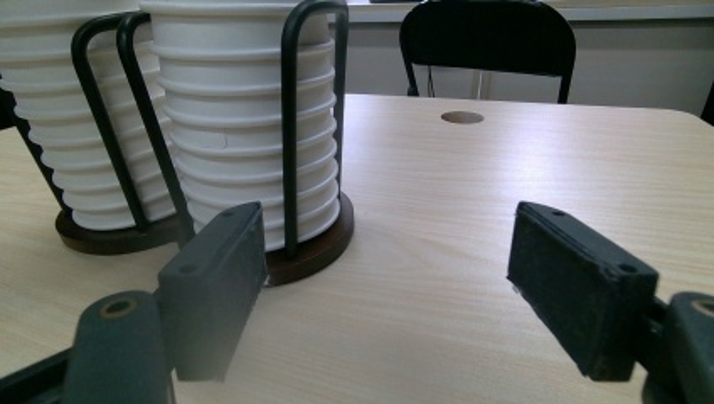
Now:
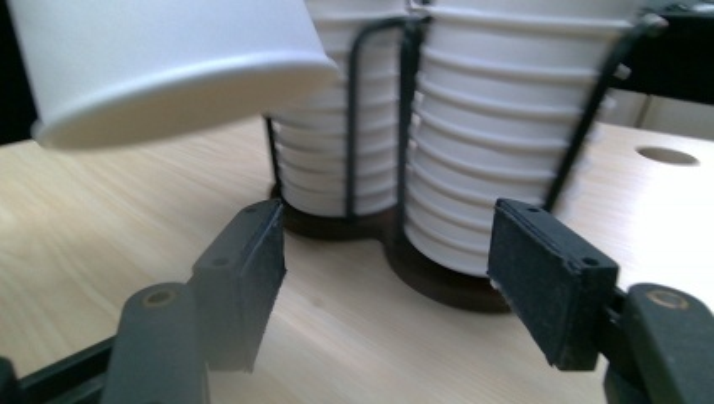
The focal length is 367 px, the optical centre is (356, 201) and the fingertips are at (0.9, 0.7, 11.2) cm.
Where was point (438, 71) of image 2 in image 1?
[163, 65]
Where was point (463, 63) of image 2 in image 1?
[180, 54]
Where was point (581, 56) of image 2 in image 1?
[268, 35]
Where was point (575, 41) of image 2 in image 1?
[258, 22]
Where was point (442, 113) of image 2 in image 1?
[179, 106]
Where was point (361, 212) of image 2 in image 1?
[152, 218]
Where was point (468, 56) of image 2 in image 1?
[182, 46]
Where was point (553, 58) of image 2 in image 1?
[246, 39]
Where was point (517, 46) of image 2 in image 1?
[216, 32]
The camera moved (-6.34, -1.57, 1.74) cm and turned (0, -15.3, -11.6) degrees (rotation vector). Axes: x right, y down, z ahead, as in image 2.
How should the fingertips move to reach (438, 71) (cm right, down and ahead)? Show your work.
Match in image 1: (163, 65)
Lens distortion: small
Without the rotation = (163, 65) rotated by (0, 15.3, 11.6) degrees = (302, 53)
Shift in x = 302 − 438 = -136 px
Pixels from centre = 302 − 356 = -54 px
Depth = (focal length × move right − pixels from centre × move ahead) ÷ shift = (367 × (-6.34) − (-54) × 1.74) ÷ (-136) = (-2326.78 − (-93.96)) ÷ (-136) = -2232.82 ÷ (-136) = 16.4 cm
Right of the camera = (x − centre x) × depth ÷ focal length = (438 − 356) × 16.4 ÷ 367 = 3.7 cm
Down from the camera = (y − centre y) × depth ÷ focal length = (71 − 201) × 16.4 ÷ 367 = -5.8 cm
From the fingertips = (right, down, depth) − fingertips = (3.7, -5.8, 16.4) − (0.9, 0.7, 11.2) = (2.8, -6.5, 5.2) cm
Between the fingers? no
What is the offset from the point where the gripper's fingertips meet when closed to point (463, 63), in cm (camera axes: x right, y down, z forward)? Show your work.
Match in image 1: (180, 54)
Lens distortion: small
Without the rotation = (180, 54) rotated by (0, 15.3, 11.6) degrees = (318, 44)
Shift in x = 318 − 463 = -145 px
Pixels from centre = 318 − 356 = -38 px
Depth = (focal length × move right − pixels from centre × move ahead) ÷ shift = (367 × (-6.34) − (-38) × 1.74) ÷ (-145) = (-2326.78 − (-66.12)) ÷ (-145) = -2260.66 ÷ (-145) = 15.6 cm
Right of the camera = (x − centre x) × depth ÷ focal length = (463 − 356) × 15.6 ÷ 367 = 4.5 cm
Down from the camera = (y − centre y) × depth ÷ focal length = (63 − 201) × 15.6 ÷ 367 = -5.9 cm
From the fingertips = (right, down, depth) − fingertips = (4.5, -5.9, 15.6) − (0.9, 0.7, 11.2) = (3.6, -6.6, 4.4) cm
Between the fingers? no
